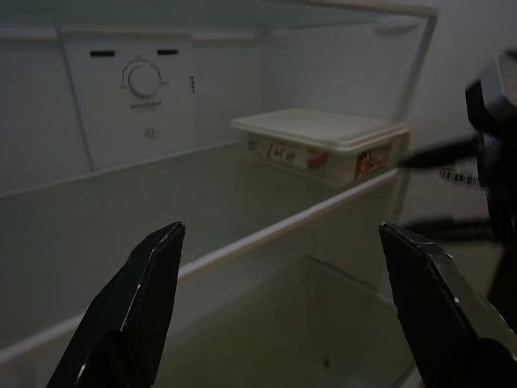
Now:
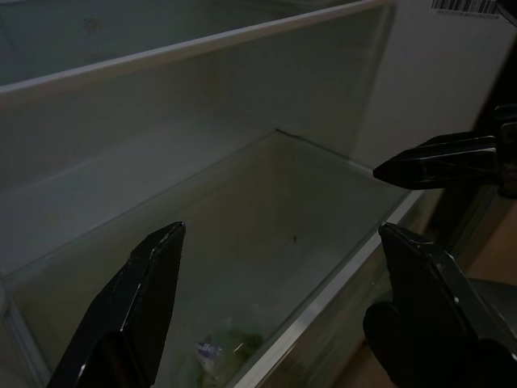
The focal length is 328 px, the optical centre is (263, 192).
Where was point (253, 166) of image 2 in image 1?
[285, 291]
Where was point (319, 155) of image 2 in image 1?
[348, 284]
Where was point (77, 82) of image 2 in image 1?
hidden
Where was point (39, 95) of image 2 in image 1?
hidden
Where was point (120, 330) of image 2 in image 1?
on the gripper
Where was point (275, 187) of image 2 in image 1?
[306, 309]
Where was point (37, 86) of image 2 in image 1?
hidden
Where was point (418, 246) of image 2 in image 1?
on the gripper
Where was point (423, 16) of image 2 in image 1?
[434, 180]
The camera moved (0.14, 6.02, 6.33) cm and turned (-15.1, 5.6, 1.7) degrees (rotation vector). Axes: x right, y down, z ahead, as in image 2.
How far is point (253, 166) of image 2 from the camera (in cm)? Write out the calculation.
Same point in image 1: (285, 291)
Lens distortion: small
Corrected for the turn = (285, 291) rotated by (15.1, -5.6, -1.7) degrees = (254, 201)
Shift in y = 201 - 166 = 35 px
Pixels from centre = 201 - 192 = 9 px
Depth = (focal length · move down - pixels from centre · move ahead) / shift = (328 · 6.02 - 9 · 6.33) / 35 = (1974.56 - 56.97) / 35 = 1917.59 / 35 = 54.8 cm
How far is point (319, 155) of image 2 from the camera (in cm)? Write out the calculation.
Same point in image 1: (348, 284)
Lens distortion: small
Corrected for the turn = (348, 284) rotated by (15.1, -5.6, -1.7) degrees = (313, 192)
Shift in y = 192 - 155 = 37 px
Pixels from centre = 192 - 192 = 0 px
Depth = (focal length · move down - pixels from centre · move ahead) / shift = (328 · 6.02 - 0 · 6.33) / 37 = (1974.56 - 0) / 37 = 1974.56 / 37 = 53.4 cm
